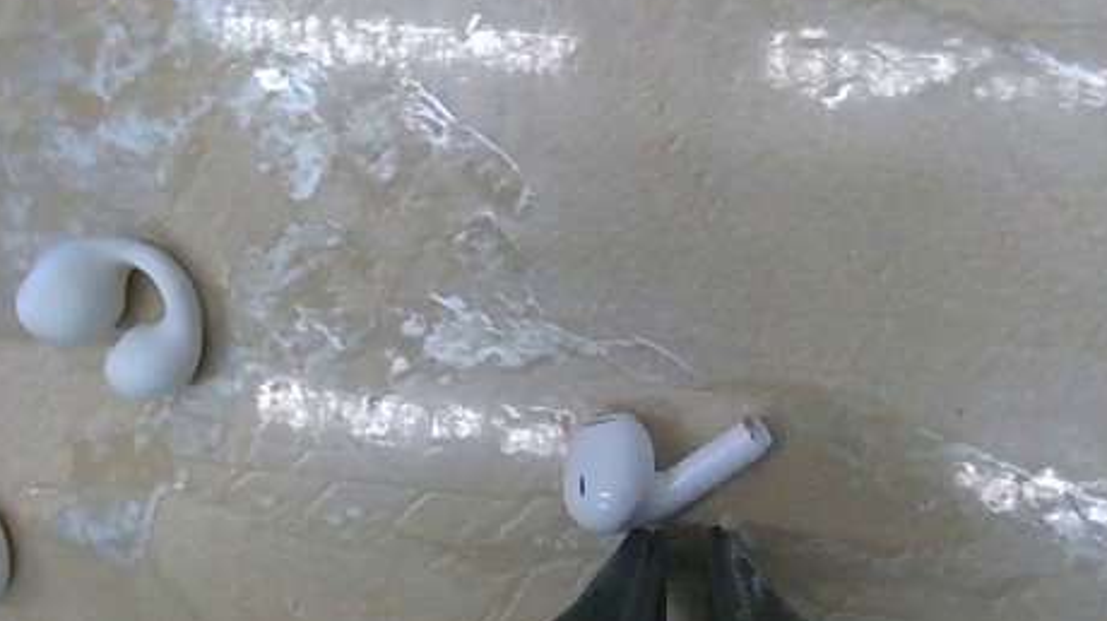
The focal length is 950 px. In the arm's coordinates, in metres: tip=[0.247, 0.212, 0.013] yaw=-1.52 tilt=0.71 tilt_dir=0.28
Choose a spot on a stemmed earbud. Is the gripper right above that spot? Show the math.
Stemmed earbud: at (605, 475)
Going straight down, the gripper lands at: (686, 547)
Offset right in the image ~ -0.011 m
Offset up in the image ~ 0.013 m
Image right, in the arm's axes = (cos(yaw), sin(yaw)) = (cos(-1.52), sin(-1.52)) = (0.051, -0.999)
Image up, in the arm's axes = (-sin(yaw), cos(yaw)) = (0.999, 0.051)
Move = offset right * image right + offset up * image up = -0.011 * (0.051, -0.999) + 0.013 * (0.999, 0.051) = (0.012, 0.012) m
New position = tip + move = (0.247, 0.212) + (0.012, 0.012) = (0.259, 0.224) m
Length of the move = sqrt(0.012**2 + 0.012**2) = 0.017 m
Lined up (within 0.02 m)? 0.017 < 0.02, so yes
